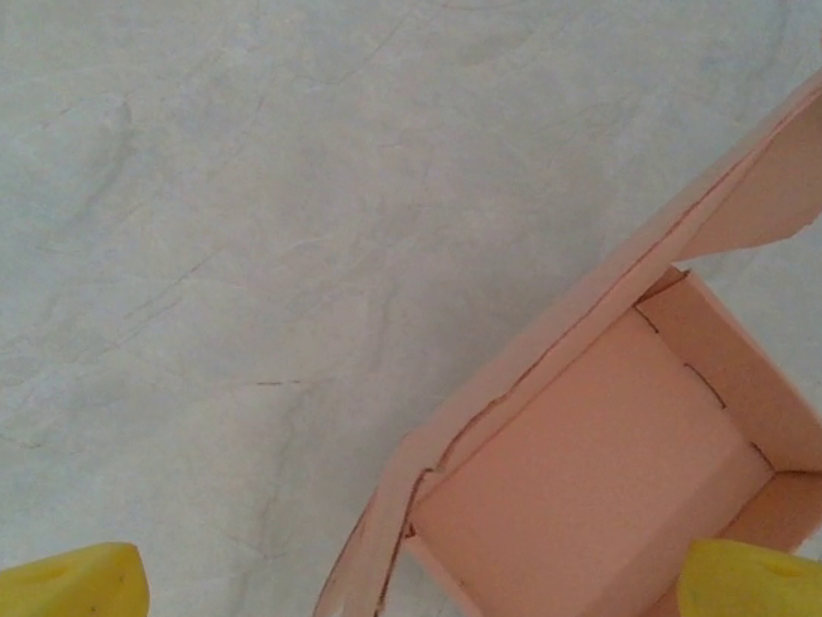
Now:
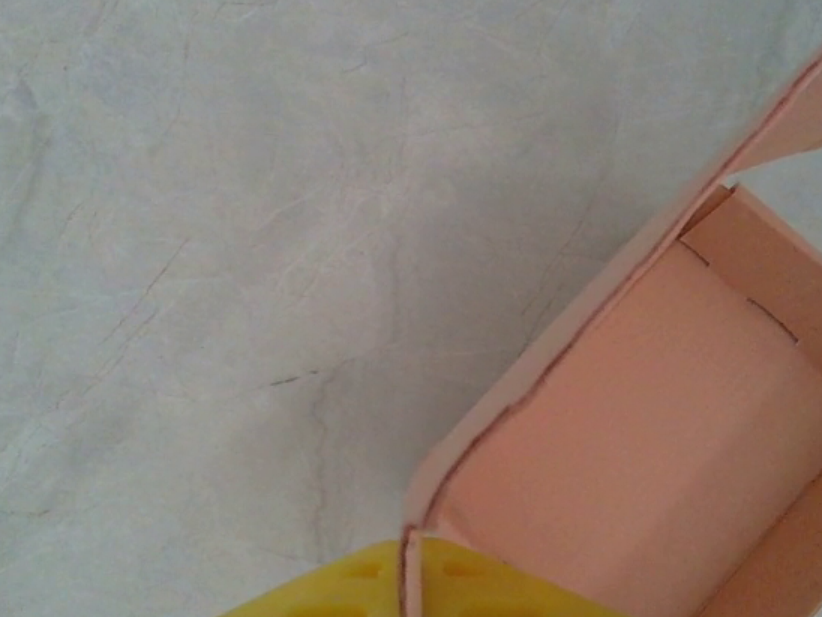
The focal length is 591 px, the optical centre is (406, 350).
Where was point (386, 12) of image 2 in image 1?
[427, 108]
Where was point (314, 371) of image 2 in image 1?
[296, 381]
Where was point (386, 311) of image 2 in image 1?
[370, 344]
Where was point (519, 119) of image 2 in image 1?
[520, 212]
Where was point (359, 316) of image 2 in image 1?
[346, 343]
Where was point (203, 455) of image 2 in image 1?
[183, 430]
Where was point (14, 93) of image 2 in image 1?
[117, 110]
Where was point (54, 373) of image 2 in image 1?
[81, 331]
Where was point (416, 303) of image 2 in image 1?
[397, 344]
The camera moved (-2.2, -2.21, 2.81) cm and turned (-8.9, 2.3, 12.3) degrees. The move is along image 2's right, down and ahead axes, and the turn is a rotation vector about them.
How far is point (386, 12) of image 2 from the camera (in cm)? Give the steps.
Match in image 1: (427, 108)
Lens distortion: small
Without the rotation = (427, 108) rotated by (8.9, -2.3, -12.3) degrees = (337, -3)
Disparity in x = 337 − 386 = -49 px
Pixels from centre = 337 − 406 = -69 px
Depth = (focal length × move right − pixels from centre × move ahead) ÷ disparity = (591 × (-2.2) − (-69) × 2.81) ÷ (-49) = (-1300.2 − (-193.89)) ÷ (-49) = -1106.31 ÷ (-49) = 22.6 cm
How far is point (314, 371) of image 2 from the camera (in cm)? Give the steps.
Match in image 1: (296, 381)
Lens distortion: small
Without the rotation = (296, 381) rotated by (8.9, -2.3, -12.3) degrees = (271, 315)
Disparity in y = 315 − 371 = -56 px
Pixels from centre = 315 − 350 = -35 px
Depth = (focal length × move down − pixels from centre × move ahead) ÷ disparity = (591 × (-2.21) − (-35) × 2.81) ÷ (-56) = (-1306.11 − (-98.35)) ÷ (-56) = -1207.76 ÷ (-56) = 21.6 cm
